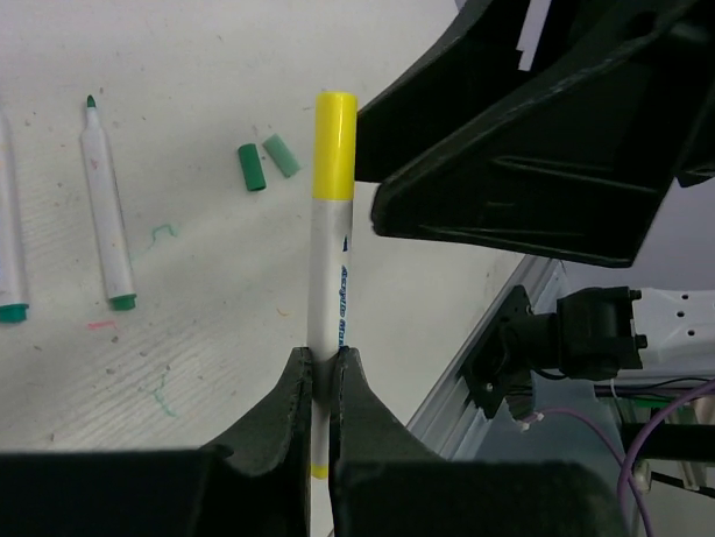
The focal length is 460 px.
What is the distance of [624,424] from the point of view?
866 mm

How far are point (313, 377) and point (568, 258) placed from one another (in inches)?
3.35

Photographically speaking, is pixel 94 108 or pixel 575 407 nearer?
pixel 94 108

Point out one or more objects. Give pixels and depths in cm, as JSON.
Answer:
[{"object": "yellow cap", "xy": [335, 133], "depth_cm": 12.8}, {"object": "pen", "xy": [330, 273], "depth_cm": 13.3}]

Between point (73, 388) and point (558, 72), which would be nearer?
point (558, 72)

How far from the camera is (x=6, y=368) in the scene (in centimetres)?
19.3

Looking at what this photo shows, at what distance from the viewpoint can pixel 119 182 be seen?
244 mm

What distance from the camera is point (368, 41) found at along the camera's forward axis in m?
0.451

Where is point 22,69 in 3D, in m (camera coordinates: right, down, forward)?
(-0.161, -0.096, 0.219)

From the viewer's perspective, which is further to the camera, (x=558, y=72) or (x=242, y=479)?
(x=558, y=72)

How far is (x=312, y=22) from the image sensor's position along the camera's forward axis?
391mm

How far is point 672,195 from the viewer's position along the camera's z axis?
0.638 meters

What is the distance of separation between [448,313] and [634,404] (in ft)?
2.418

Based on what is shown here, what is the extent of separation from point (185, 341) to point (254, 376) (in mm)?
51

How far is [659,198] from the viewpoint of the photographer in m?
0.126

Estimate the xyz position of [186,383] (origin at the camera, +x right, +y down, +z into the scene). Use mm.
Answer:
(-95, 64, 252)

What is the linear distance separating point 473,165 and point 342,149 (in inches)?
1.43

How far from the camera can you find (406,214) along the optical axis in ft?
0.401
